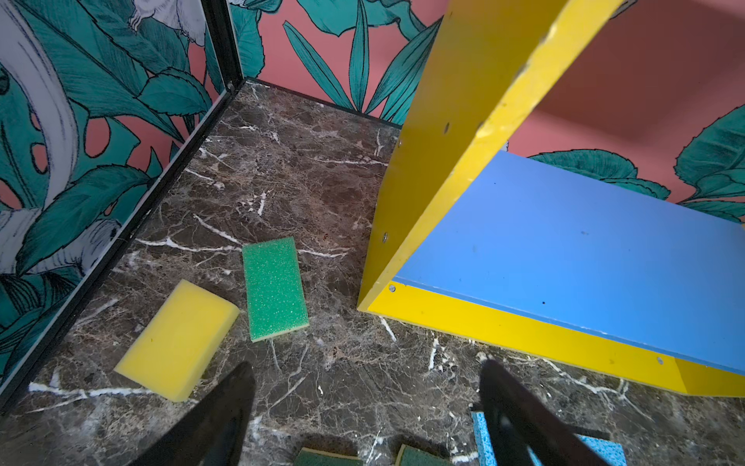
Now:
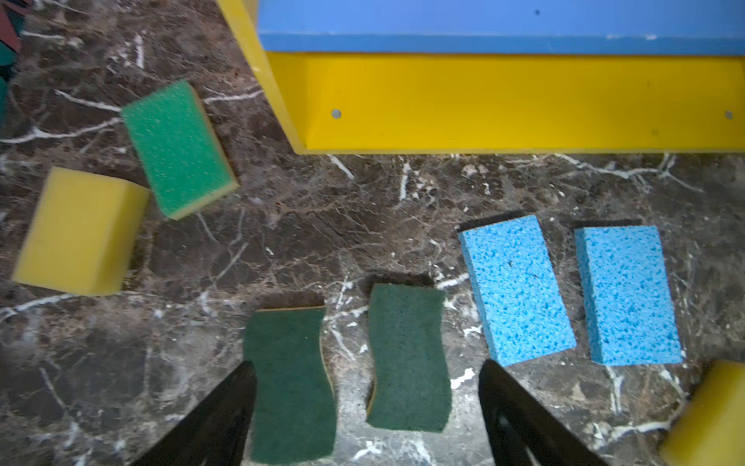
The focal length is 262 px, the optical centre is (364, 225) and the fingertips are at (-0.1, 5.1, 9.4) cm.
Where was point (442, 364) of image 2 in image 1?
out of view
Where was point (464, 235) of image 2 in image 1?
[477, 416]
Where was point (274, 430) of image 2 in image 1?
out of view
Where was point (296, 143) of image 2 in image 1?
[362, 304]
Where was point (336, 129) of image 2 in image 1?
[390, 300]
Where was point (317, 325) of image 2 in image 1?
out of view
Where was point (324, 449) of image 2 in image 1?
out of view
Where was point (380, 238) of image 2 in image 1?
[410, 400]
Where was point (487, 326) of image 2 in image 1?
out of view
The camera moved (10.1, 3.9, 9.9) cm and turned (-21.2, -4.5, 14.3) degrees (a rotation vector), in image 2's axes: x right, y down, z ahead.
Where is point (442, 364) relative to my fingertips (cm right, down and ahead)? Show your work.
Same point in image 1: out of view, so can't triangulate
Estimated depth ≈ 22.8 cm
Right of the camera ≈ 6.7 cm
Down from the camera ≈ 11.3 cm
From the fingertips = (right, down, depth) − fingertips = (6.7, 11.3, 22.8) − (-0.1, 5.1, 9.4) = (6.8, 6.2, 13.4) cm
If I closed now, would that point be between the fingertips? no
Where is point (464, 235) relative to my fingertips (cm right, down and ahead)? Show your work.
Same point in image 1: (477, 416)
Lens distortion: small
Without the rotation = (477, 416) rotated by (21.2, 4.5, -14.3) degrees = (511, 270)
Shift in x = 511 − 464 = 47 px
Pixels from centre = 511 − 364 = 147 px
Depth = (focal length × move right − pixels from centre × move ahead) ÷ shift = (262 × 10.1 − 147 × 9.9) ÷ 47 = (2646.2 − 1455.3) ÷ 47 = 1190.9 ÷ 47 = 25.3 cm
Right of the camera = (x − centre x) × depth ÷ focal length = (464 − 364) × 25.3 ÷ 262 = 9.7 cm
Down from the camera = (y − centre y) × depth ÷ focal length = (235 − 225) × 25.3 ÷ 262 = 1.0 cm
From the fingertips = (right, down, depth) − fingertips = (9.7, 1.0, 25.3) − (-0.1, 5.1, 9.4) = (9.8, -4.1, 15.9) cm
If I closed now, would that point be between the fingertips? no
